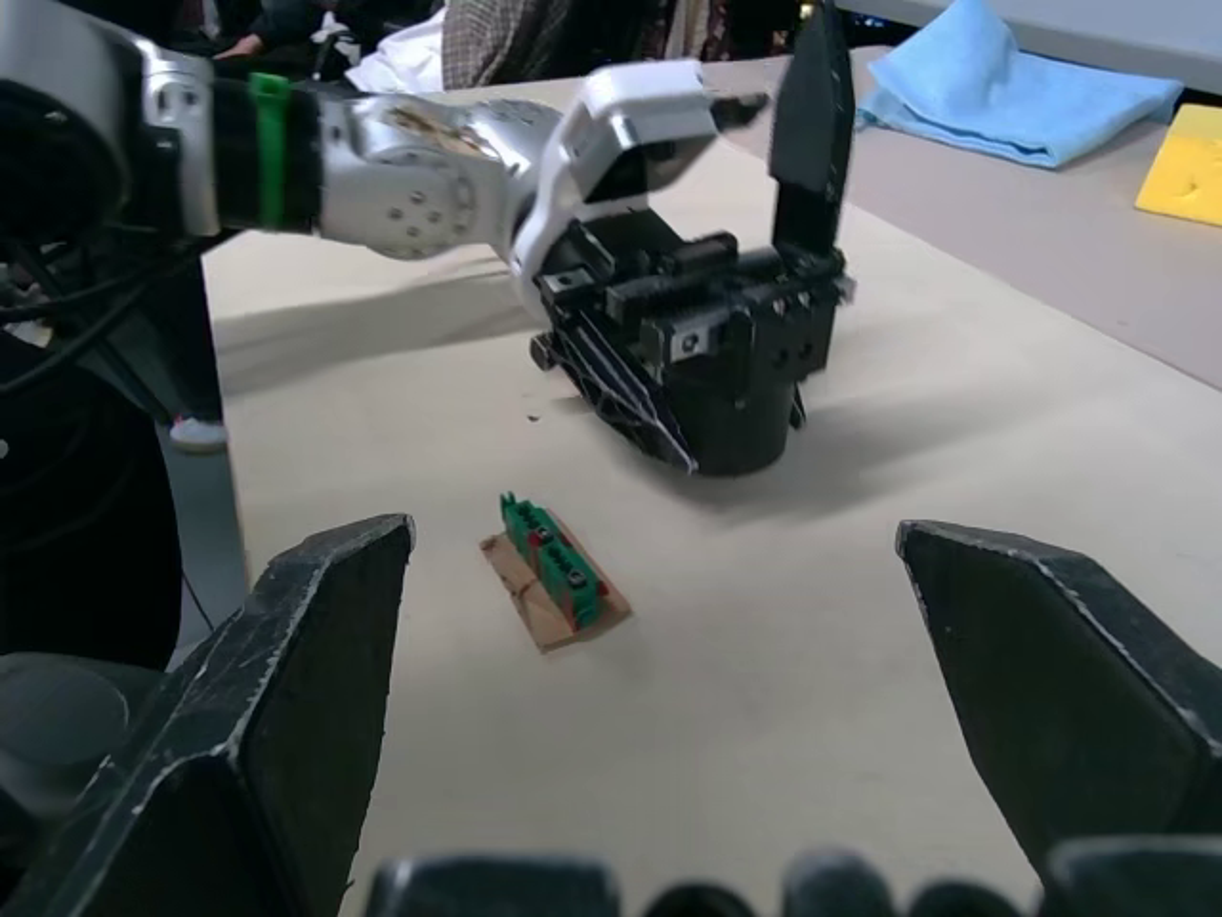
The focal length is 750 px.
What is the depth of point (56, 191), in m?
0.241
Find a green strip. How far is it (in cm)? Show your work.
Position in the image: (270, 90)
Opposite edges: (269, 75), (269, 228)
Span in the image = 228 - 75 = 153 px
Actual span ~ 5.4 cm
Distance from the camera = focal length * actual span / span in the image = 750 * 5.4 / 153 = 26.5 cm
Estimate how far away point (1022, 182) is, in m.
0.512
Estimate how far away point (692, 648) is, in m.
0.208
